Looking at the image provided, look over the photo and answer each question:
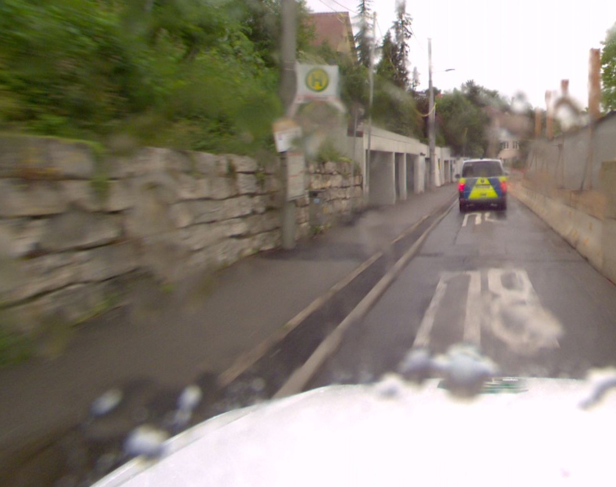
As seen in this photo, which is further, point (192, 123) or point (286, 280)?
point (192, 123)

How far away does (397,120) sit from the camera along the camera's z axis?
165 feet

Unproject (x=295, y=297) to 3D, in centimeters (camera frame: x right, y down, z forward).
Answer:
(-6, 56, 640)

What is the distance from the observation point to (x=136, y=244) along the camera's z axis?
22.7 ft

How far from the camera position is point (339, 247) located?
9.99 meters

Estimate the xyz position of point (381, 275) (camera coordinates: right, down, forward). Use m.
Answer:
(1.01, 0.43, 7.42)

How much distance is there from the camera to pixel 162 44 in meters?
9.13

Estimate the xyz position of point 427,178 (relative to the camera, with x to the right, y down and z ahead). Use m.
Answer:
(8.88, -4.65, 39.93)

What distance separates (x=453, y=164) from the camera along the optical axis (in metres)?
56.2

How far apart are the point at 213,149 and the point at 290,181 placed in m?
1.33

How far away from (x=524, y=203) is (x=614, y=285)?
1483 centimetres

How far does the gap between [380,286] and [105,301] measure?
2.80 m

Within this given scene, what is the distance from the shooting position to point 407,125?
50138 millimetres

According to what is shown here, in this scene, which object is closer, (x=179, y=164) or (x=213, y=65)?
(x=179, y=164)

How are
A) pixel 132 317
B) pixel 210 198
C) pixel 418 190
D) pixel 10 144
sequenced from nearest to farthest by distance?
pixel 10 144 < pixel 132 317 < pixel 210 198 < pixel 418 190

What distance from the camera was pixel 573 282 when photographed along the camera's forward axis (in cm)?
643

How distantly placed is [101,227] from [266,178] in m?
4.47

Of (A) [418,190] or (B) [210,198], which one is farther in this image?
(A) [418,190]

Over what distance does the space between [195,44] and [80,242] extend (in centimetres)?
575

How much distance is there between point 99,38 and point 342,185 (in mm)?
8246

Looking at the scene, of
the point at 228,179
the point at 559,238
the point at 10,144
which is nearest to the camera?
the point at 10,144

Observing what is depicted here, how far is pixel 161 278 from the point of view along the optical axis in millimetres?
7202

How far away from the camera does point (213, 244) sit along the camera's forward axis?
8.42 m
